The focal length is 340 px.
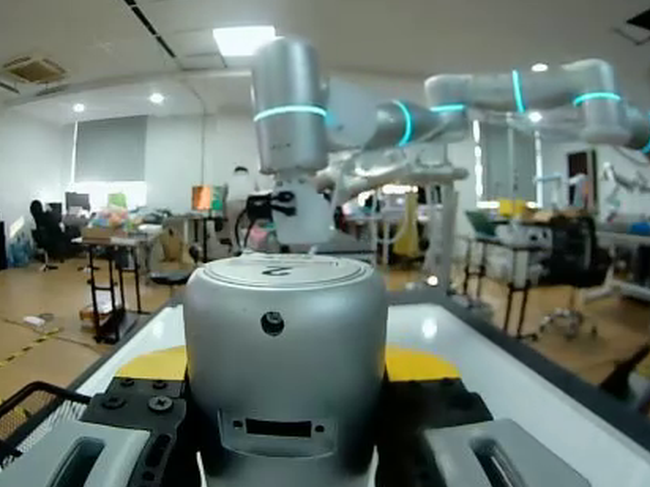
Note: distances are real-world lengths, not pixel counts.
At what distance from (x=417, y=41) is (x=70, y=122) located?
539.9 centimetres

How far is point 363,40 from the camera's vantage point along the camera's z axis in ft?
9.701

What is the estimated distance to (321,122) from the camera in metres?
0.417

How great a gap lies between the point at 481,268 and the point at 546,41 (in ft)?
8.112

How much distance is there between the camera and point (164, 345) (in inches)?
18.64

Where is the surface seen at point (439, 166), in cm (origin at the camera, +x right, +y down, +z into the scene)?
(74.7, -48.1, 203.5)

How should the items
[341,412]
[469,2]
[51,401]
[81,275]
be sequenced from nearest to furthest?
[341,412] → [51,401] → [469,2] → [81,275]

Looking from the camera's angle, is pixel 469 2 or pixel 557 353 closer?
pixel 557 353

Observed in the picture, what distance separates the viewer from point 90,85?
10.580 ft

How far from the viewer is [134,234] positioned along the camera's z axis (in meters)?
2.020

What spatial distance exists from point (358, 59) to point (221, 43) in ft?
5.155

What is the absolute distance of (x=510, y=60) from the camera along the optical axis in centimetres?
309.0

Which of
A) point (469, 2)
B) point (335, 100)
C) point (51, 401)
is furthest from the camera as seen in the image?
point (469, 2)

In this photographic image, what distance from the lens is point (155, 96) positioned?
3.942 meters

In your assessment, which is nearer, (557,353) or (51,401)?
(51,401)

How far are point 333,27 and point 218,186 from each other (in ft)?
9.071

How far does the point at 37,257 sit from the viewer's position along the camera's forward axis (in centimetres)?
378.4

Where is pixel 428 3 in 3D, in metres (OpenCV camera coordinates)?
(0.931, -1.965, 2.182)

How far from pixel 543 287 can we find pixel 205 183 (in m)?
4.707

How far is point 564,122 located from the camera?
394.4 centimetres

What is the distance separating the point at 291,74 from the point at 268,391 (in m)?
0.408

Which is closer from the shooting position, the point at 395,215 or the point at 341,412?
the point at 341,412

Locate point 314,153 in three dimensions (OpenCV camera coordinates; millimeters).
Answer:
(-12, -113, 413)
